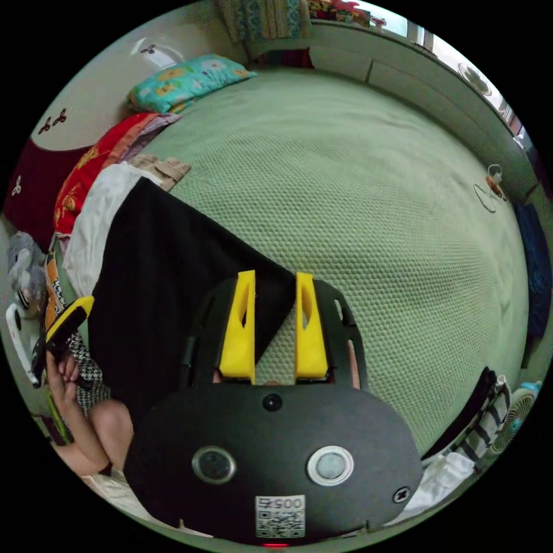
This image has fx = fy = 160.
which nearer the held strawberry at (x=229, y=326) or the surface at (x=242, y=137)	no held strawberry in this image
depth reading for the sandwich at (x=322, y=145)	no sandwich in this image
the surface at (x=308, y=158) observed depth	23.1 cm
camera range to the green bed at (x=368, y=189)	21.1 cm
